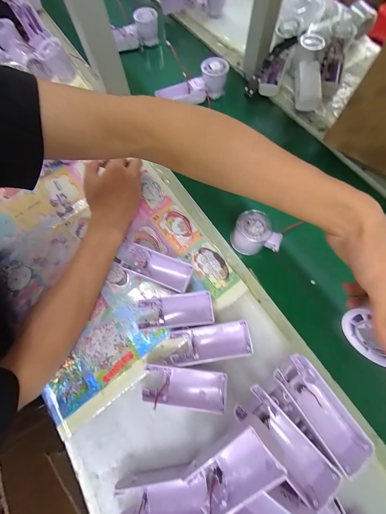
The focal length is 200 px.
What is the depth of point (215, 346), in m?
0.261
